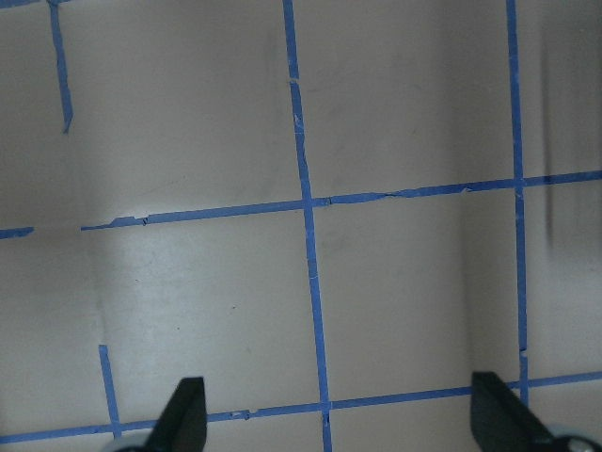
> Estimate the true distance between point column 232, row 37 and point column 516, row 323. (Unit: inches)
Measured point to point, point column 232, row 37 and point column 516, row 323 are 17.8 inches apart.
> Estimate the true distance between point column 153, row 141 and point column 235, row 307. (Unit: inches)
Measured point to point, point column 153, row 141 and point column 235, row 307 are 8.0 inches apart.
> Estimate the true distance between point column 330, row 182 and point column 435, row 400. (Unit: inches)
Measured point to point, point column 330, row 182 and point column 435, row 400 are 11.3 inches apart.
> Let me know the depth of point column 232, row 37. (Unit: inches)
The camera sees point column 232, row 37 at a depth of 18.0 inches.
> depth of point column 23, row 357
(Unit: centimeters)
The z-distance from the camera to point column 23, row 357 is 49.5 centimeters.
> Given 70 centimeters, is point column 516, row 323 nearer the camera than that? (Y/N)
Y
